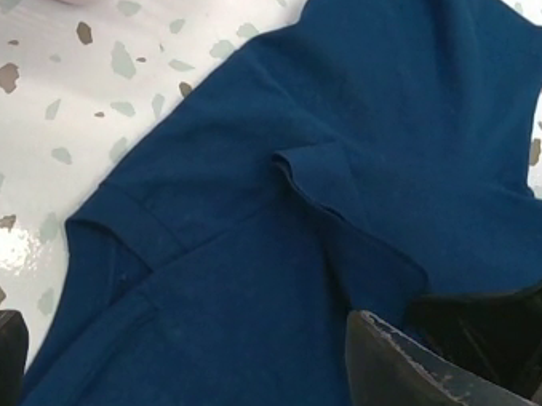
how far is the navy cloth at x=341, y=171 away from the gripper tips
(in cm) 24.4
